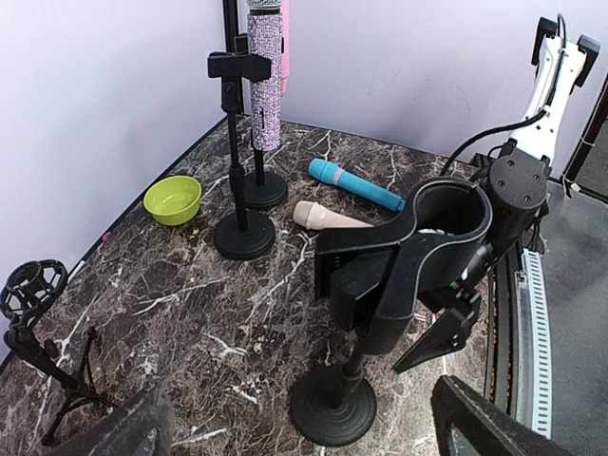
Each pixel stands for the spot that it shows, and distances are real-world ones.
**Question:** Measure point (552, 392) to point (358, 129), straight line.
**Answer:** That's roughly 31.4 inches.

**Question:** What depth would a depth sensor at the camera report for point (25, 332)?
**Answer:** I'd estimate 8.8 inches.

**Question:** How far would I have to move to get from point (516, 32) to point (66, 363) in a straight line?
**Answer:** My estimate is 43.3 inches.

